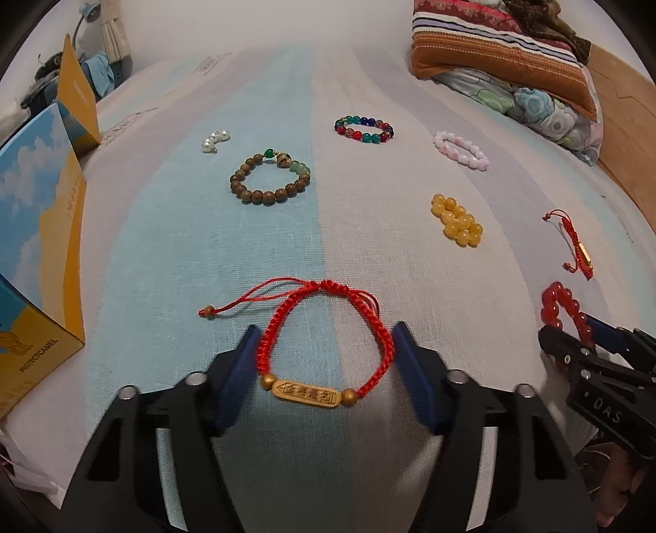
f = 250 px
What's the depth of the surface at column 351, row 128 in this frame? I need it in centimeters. 23.1 centimeters
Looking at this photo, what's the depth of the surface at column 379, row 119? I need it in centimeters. 28.2 centimeters
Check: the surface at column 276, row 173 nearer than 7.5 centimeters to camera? no
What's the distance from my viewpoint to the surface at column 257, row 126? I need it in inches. 9.8 inches
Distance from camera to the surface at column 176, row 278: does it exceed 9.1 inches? no
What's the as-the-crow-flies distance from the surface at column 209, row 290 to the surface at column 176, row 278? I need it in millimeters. 25 millimeters
